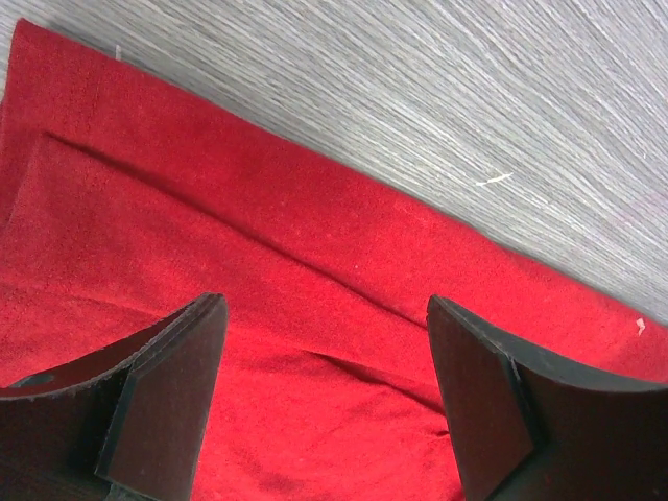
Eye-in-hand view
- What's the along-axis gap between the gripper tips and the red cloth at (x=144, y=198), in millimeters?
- Close to 43 millimeters.
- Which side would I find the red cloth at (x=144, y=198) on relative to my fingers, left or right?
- The red cloth at (x=144, y=198)? left.
